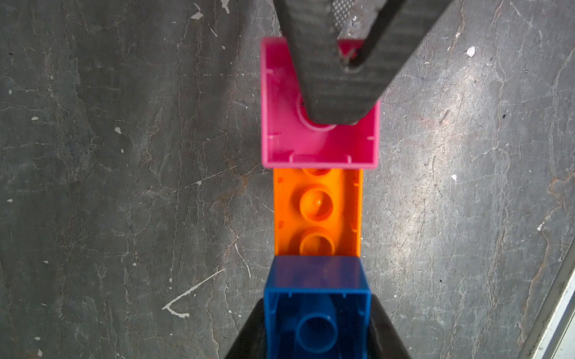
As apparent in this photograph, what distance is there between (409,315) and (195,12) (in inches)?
12.12

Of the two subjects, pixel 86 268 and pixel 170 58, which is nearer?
pixel 170 58

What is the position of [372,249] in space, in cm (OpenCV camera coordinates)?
(7.7, 5.9, 22.3)

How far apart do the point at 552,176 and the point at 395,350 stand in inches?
9.72

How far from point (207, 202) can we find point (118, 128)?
0.093m

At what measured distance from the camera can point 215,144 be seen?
0.737 ft

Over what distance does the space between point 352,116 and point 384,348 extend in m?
0.057

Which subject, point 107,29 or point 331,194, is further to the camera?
point 107,29

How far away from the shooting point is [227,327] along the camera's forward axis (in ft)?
0.820

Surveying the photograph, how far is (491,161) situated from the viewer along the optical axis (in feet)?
0.655

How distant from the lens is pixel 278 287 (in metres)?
0.079

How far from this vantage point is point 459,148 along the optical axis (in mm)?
201

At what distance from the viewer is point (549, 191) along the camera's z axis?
0.197 meters

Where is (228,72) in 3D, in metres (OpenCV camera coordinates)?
(-0.047, -0.083, 0.214)

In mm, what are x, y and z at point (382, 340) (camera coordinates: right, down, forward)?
(25, 40, 66)

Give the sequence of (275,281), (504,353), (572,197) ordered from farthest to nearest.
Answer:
(504,353) > (572,197) > (275,281)

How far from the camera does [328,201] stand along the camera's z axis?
0.315 ft

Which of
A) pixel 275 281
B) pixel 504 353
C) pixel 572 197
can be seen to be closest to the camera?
pixel 275 281

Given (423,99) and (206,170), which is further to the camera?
(206,170)

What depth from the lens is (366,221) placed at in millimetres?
220

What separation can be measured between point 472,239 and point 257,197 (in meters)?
0.196

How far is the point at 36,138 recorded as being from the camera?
241 mm

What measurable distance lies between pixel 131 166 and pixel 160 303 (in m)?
0.120
